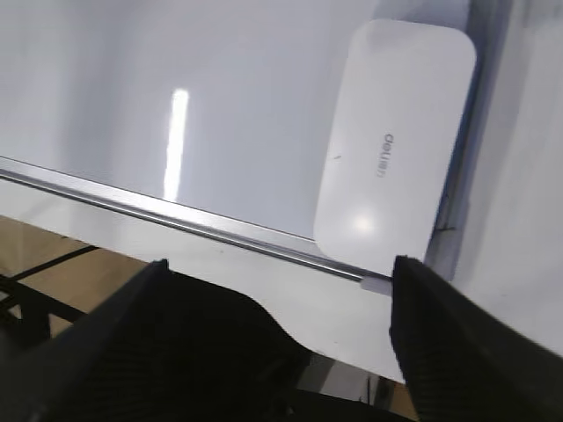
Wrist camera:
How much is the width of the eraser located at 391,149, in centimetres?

Approximately 6.2cm.

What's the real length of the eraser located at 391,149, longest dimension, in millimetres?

Approximately 131mm.

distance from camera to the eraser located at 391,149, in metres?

Approximately 0.224m.

